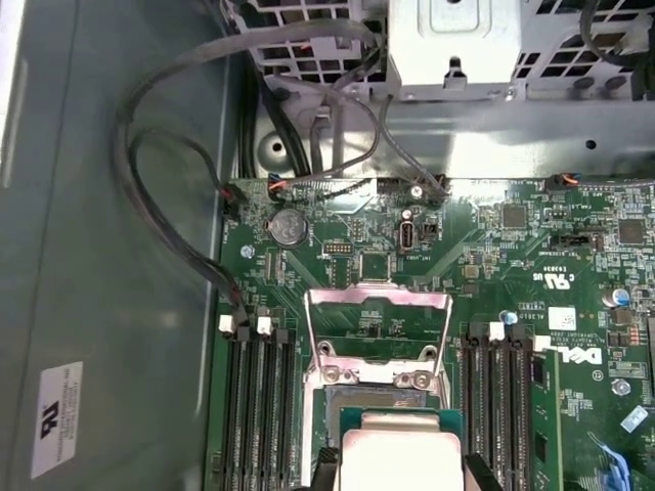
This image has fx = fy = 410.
I want to know how far the surface at (233, 431) is from the camera. -> Approximately 216 millimetres.
the depth at the surface at (127, 117)? -> It's 142 millimetres away.
Not the pixel distance, the real one: how far is the surface at (99, 455) from the cpu cover at (348, 296)? -> Around 107 millimetres.
How far back from the metal drive cage at (450, 46) is the surface at (390, 218) along the optical axis? -> 79 millimetres farther.
